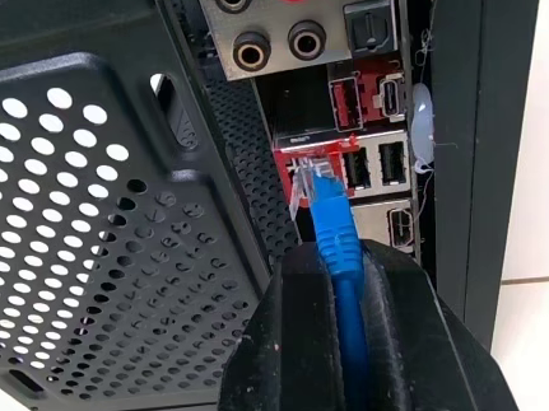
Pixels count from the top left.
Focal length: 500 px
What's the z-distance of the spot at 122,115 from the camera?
approximately 11.2 cm
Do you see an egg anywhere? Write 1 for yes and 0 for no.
0
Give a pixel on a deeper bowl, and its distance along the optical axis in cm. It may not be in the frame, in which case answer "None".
None
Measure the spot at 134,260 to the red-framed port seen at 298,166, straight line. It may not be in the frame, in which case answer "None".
approximately 5.8 cm
